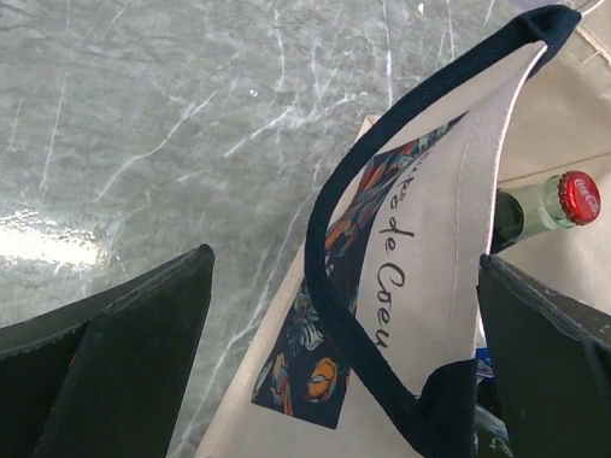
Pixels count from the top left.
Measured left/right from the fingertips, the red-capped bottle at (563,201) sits 10.3 centimeters to the right.
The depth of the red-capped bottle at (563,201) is 23.0 centimeters.
